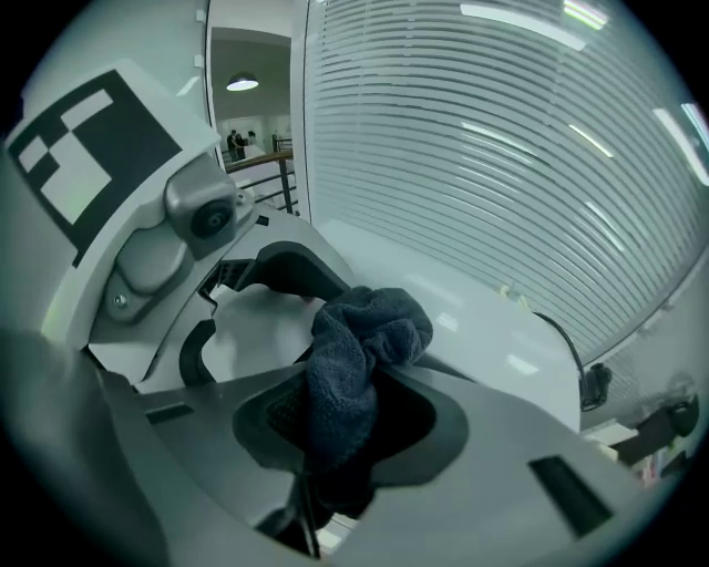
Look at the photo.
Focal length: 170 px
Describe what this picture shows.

A wide-angle view shows a gripper holding a dark blue cloth near a white table, with window blinds behind it and a few people in the distance through an opening.

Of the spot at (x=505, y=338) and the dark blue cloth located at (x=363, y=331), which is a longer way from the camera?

the spot at (x=505, y=338)

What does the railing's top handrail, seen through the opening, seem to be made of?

The handrail seems to be made of brown wood.

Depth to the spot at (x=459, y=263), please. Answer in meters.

about 0.374 m

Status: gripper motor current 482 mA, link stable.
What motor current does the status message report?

482 mA

